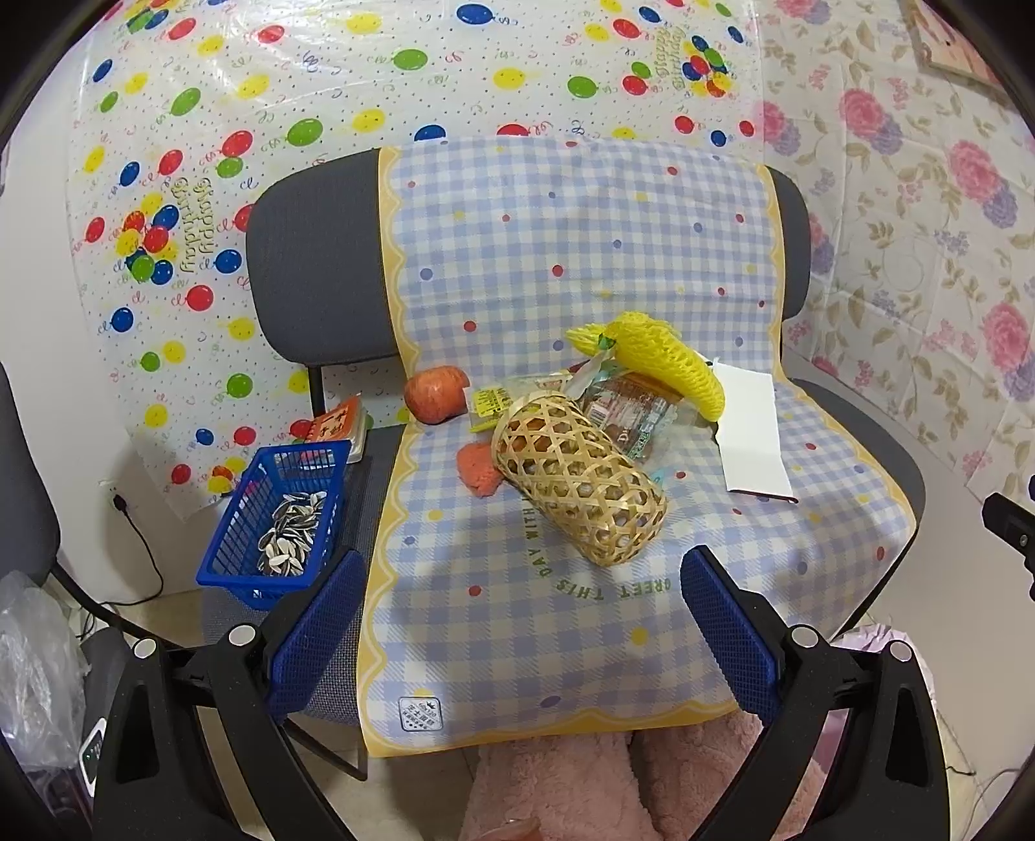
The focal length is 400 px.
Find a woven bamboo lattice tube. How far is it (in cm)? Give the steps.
Pixel: (575, 478)
Opposite edges: (540, 511), (612, 441)
Apparent span = √((612 - 540)² + (511 - 441)²) = 100 px
Actual span ≈ 7.2 cm
Distance = focal length × actual span / apparent span = 400 × 7.2 / 100 = 28.8 cm
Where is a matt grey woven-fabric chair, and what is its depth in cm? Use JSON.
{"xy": [311, 270], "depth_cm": 40.9}
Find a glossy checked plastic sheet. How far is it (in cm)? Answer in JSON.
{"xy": [570, 270], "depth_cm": 45.6}
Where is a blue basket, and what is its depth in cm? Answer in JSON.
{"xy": [285, 504], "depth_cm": 33.6}
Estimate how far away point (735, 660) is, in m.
0.071
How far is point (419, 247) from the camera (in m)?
0.422
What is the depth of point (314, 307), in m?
0.427
